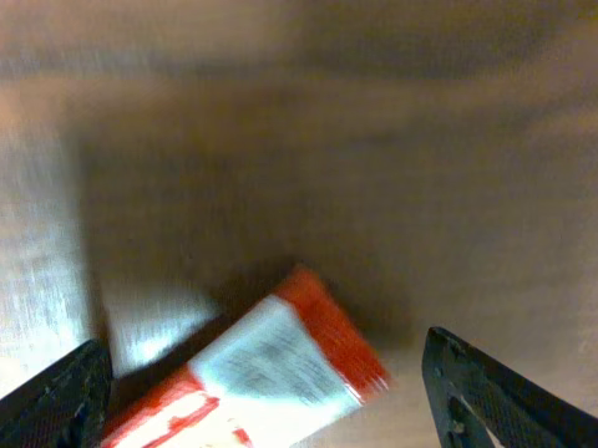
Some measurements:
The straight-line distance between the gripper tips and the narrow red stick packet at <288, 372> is 1.1 cm.
